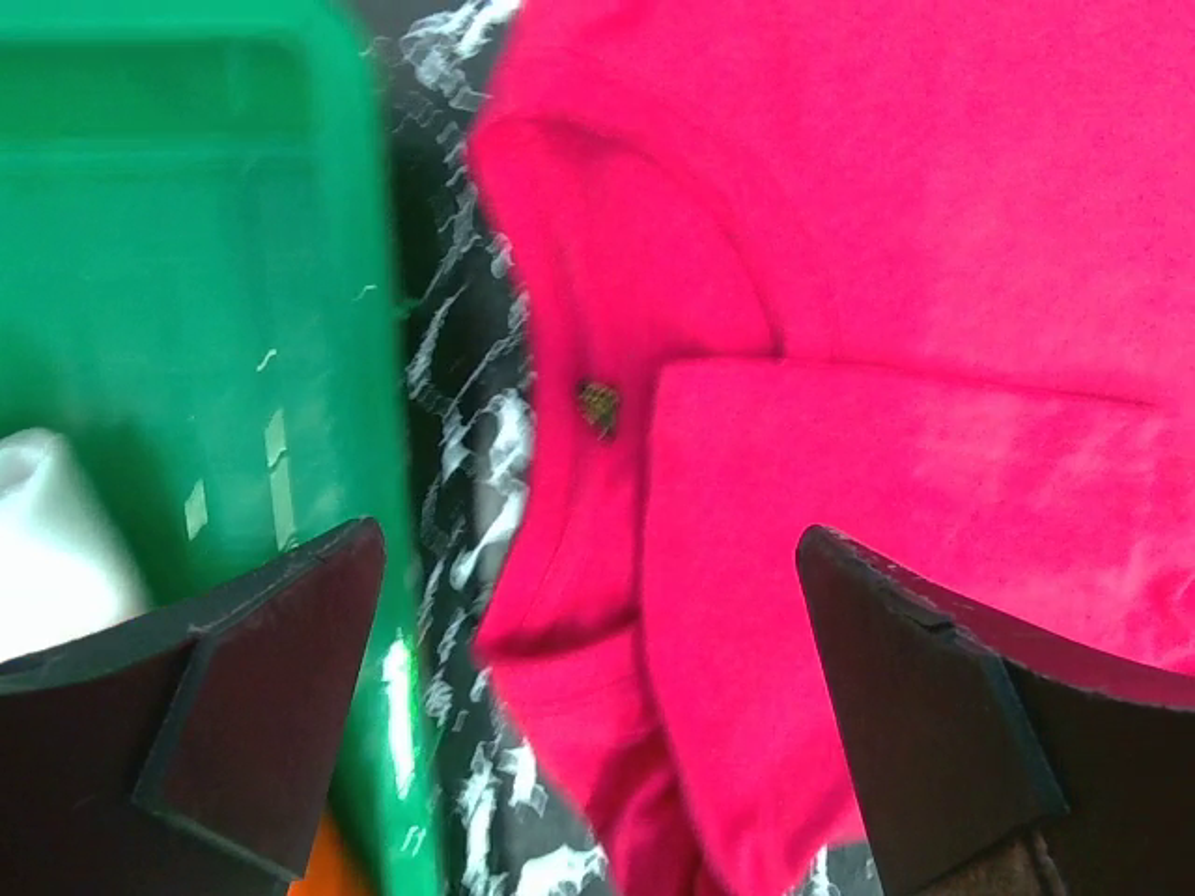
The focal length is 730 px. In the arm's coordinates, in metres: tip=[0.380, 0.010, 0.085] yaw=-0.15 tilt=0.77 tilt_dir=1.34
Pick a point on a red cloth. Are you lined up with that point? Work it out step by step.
Red cloth: at (869, 251)
Spot straight below the gripper: (575, 498)
Offset right in the image ≈ 0.086 m
Offset up in the image ≈ 0.074 m
Image right, in the arm's axes = (cos(yaw), sin(yaw)) = (cos(-0.15), sin(-0.15)) = (0.989, -0.149)
Image up, in the arm's axes = (-sin(yaw), cos(yaw)) = (0.149, 0.989)
Move = offset right × image right + offset up × image up = 0.086 × (0.989, -0.149) + 0.074 × (0.149, 0.989) = (0.096, 0.060) m
Target = tip + move = (0.380, 0.010) + (0.096, 0.060) = (0.476, 0.070) m
Length of the move = √(0.096² + 0.060²) = 0.113 m
Lined up (within 0.02 m)? 0.113 ≥ 0.02, so no
